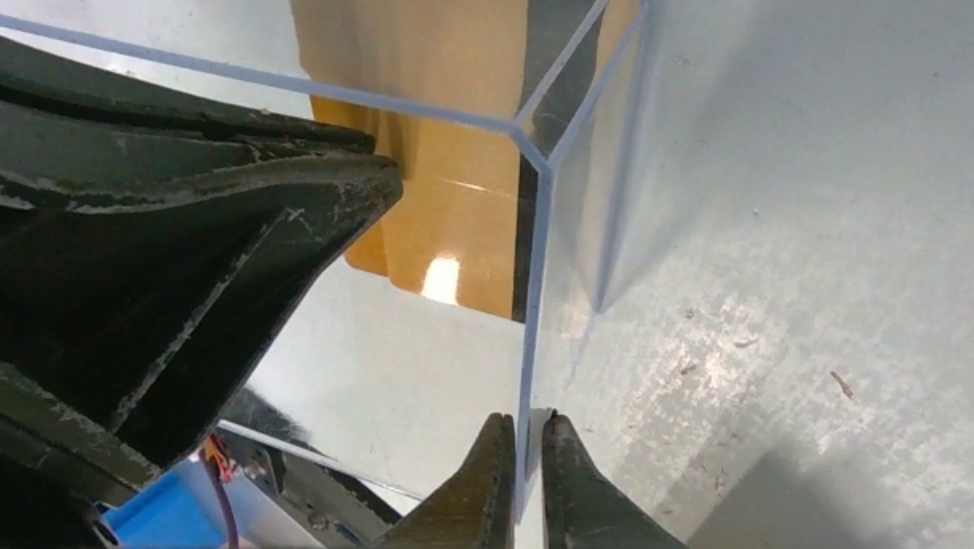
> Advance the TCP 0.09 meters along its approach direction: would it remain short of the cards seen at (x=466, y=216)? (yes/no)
No.
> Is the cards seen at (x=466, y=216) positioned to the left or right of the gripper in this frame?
left
